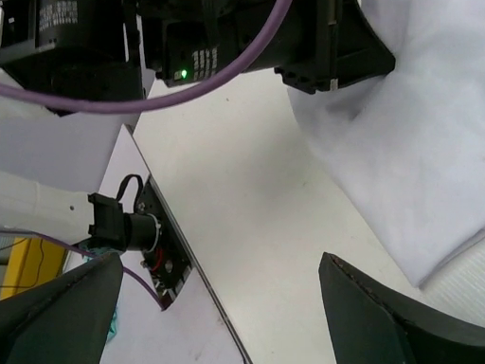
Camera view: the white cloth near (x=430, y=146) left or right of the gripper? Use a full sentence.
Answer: In the photo, the white cloth near (x=430, y=146) is found to the right of the gripper.
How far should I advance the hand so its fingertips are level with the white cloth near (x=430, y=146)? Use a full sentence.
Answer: Counting only the direction the gripper points, the white cloth near (x=430, y=146) is ahead of the jaw tips by 15.8cm.
